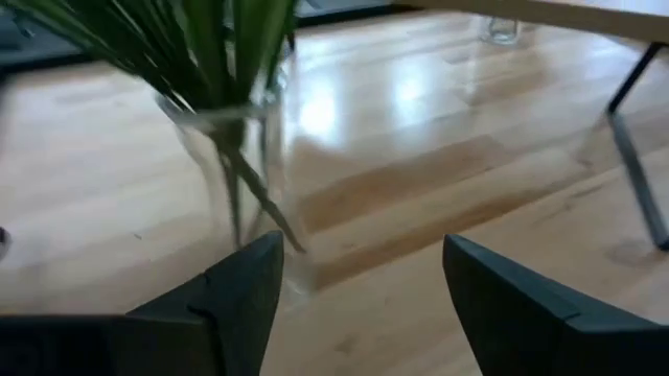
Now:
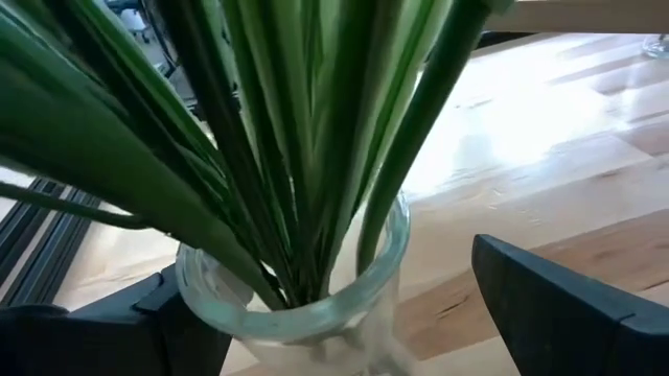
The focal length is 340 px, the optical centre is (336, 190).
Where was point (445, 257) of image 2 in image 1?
[329, 171]
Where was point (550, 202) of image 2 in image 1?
[404, 134]
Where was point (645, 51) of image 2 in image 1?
[480, 35]
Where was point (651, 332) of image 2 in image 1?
on the gripper
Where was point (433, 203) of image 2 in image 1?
[322, 135]
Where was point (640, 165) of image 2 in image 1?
[462, 111]
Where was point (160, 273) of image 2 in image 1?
on the gripper
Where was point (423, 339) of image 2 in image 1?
[312, 222]
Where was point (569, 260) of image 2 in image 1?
[411, 169]
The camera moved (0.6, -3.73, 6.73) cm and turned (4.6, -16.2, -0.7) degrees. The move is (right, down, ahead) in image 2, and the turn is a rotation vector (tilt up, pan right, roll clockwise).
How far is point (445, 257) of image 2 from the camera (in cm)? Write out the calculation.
In image 1: (329, 171)
Lens distortion: small
With the camera's turn undone = (329, 171) rotated by (-4.6, 16.2, 0.7) degrees = (427, 199)
Parallax in y = 199 - 257 = -58 px
Pixels from centre = 199 - 190 = 9 px
Depth = (focal length · move down - pixels from centre · move ahead) / parallax = (340 · (-3.73) - 9 · 6.73) / (-58) = (-1268.2 - 60.57) / (-58) = -1328.77 / (-58) = 22.9 cm
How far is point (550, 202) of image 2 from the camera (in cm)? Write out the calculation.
In image 1: (404, 134)
Lens distortion: small
With the camera's turn undone = (404, 134) rotated by (-4.6, 16.2, 0.7) degrees = (512, 159)
Parallax in y = 159 - 202 = -43 px
Pixels from centre = 159 - 190 = -31 px
Depth = (focal length · move down - pixels from centre · move ahead) / parallax = (340 · (-3.73) - (-31) · 6.73) / (-43) = (-1268.2 - (-208.63)) / (-43) = -1059.57 / (-43) = 24.6 cm
